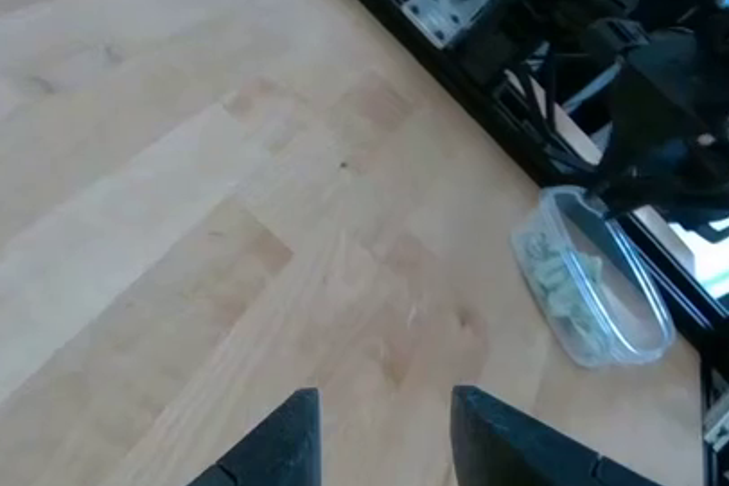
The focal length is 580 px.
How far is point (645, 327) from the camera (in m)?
0.468
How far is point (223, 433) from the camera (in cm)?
25.2
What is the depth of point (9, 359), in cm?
21.7
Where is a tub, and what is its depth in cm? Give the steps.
Location: (593, 298)
Opposite edges: (540, 198), (637, 364)
Apparent size = sqrt((637 - 540)**2 + (364 - 198)**2) = 192 px
Physical size ~ 14.3 cm
Depth = focal length * physical size / apparent size = 580 * 14.3 / 192 = 43.2 cm
